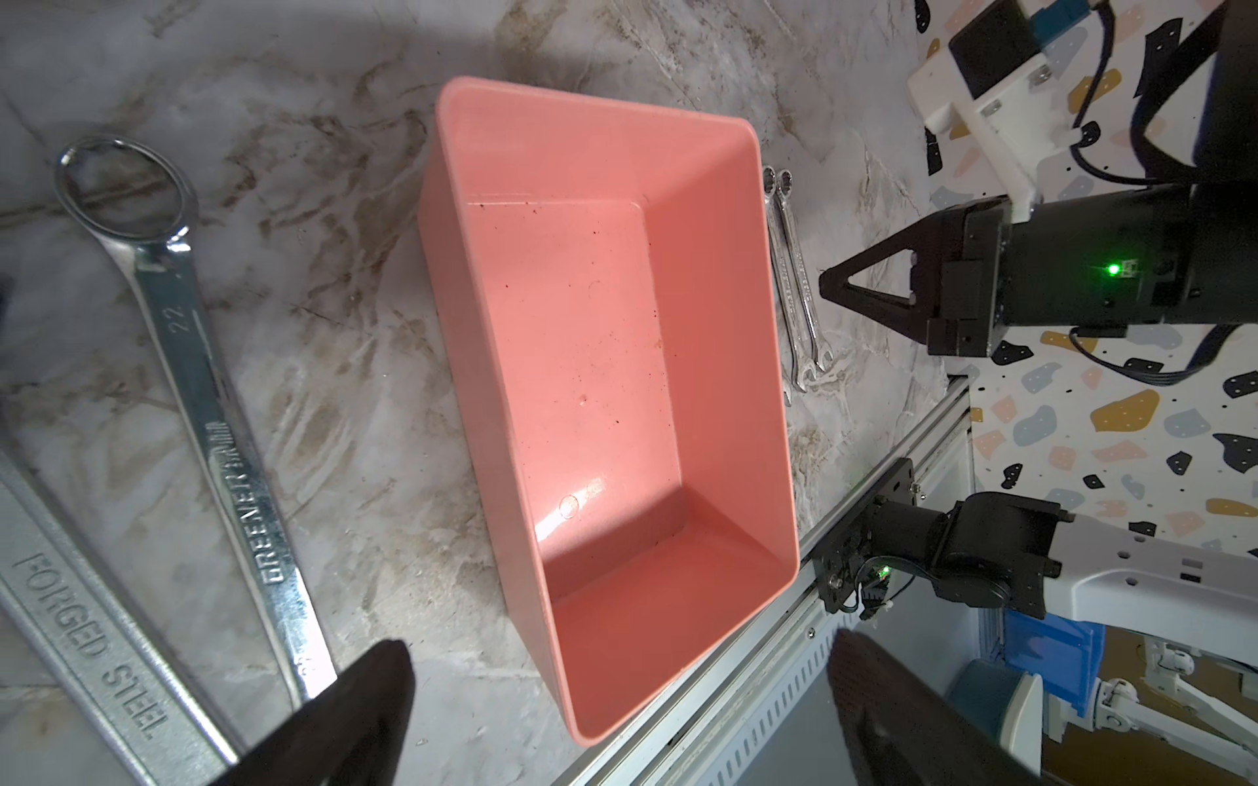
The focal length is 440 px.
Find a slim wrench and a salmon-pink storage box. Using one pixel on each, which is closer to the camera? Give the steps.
Slim wrench: at (154, 257), depth ≈ 15.5 cm
Salmon-pink storage box: at (591, 205), depth ≈ 25.4 cm
Depths: 15.5 < 25.4
Closer to the camera: slim wrench
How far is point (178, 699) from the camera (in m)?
0.164
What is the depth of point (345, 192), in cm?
18.9
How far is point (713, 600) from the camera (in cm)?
25.1
